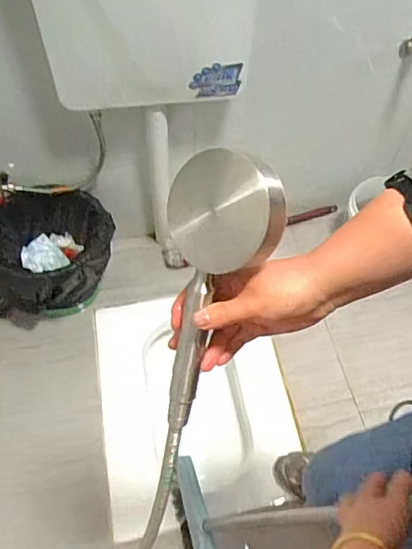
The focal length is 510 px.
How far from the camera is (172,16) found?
957 millimetres

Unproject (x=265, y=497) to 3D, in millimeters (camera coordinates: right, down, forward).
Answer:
(125, 460, 1072)

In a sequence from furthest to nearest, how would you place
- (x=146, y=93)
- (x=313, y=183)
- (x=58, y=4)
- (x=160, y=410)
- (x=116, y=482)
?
(x=313, y=183) → (x=160, y=410) → (x=116, y=482) → (x=146, y=93) → (x=58, y=4)

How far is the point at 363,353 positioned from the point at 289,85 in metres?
0.66

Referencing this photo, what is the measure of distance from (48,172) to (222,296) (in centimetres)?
89.9

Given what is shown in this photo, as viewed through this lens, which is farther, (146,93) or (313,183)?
(313,183)

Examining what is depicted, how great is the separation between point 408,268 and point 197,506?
28.28 inches

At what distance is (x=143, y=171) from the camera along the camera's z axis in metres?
1.28

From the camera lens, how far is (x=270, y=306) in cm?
40.8

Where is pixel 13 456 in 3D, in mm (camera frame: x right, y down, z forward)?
(-391, 371, 1114)

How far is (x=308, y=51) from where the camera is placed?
1025mm

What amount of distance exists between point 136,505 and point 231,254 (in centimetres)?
82.1

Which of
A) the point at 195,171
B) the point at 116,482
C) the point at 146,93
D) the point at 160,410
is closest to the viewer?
the point at 195,171

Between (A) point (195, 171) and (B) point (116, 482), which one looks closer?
(A) point (195, 171)

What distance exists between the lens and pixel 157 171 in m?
1.26

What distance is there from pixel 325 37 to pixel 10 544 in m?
1.16

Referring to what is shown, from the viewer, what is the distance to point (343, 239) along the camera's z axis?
40.7 cm

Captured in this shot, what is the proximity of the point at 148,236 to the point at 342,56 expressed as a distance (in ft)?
2.23

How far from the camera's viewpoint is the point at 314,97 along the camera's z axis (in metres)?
1.15

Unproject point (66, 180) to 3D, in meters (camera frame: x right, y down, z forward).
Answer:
(-0.325, -0.225, 1.231)

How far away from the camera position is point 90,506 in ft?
3.52

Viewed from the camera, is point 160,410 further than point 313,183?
No

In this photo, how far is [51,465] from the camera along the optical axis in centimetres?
110.8
